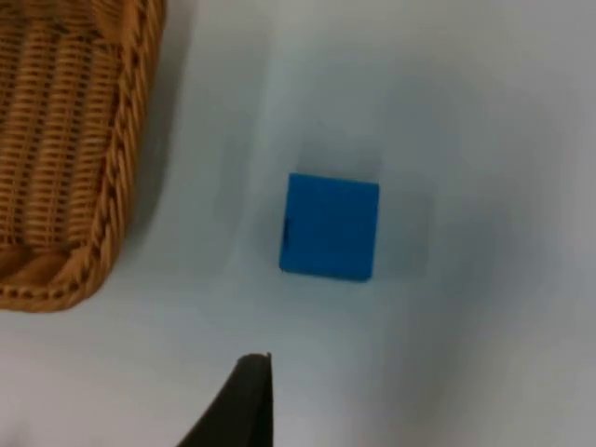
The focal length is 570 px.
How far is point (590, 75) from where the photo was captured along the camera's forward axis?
1.153ft

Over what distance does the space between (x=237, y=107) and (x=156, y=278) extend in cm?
11.7

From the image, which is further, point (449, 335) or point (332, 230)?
point (449, 335)

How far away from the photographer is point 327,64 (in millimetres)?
357

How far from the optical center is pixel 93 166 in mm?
339

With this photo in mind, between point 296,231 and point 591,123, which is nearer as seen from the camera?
point 296,231

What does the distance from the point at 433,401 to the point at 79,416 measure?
0.206 meters

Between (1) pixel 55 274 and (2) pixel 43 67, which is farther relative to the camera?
(2) pixel 43 67

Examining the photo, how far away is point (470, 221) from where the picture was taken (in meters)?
0.343

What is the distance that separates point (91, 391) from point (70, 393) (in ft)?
0.041

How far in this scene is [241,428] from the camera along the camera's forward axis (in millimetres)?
86

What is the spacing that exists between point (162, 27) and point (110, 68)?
6.5 cm

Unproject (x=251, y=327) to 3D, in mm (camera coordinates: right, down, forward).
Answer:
(-27, 52, 339)

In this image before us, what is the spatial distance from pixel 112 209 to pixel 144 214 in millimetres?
66

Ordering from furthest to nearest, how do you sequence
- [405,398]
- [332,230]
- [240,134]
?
[240,134], [405,398], [332,230]

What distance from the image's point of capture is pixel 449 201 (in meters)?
0.345

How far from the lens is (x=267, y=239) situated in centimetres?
34.5

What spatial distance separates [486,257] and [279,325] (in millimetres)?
130

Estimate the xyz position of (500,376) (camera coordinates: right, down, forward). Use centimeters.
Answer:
(11.8, 7.9, 33.2)

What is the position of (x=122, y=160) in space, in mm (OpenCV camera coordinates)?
(-87, -40, 285)

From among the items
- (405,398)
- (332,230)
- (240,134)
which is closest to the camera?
(332,230)

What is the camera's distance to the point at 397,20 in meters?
0.359

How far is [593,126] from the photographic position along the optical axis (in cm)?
34.8
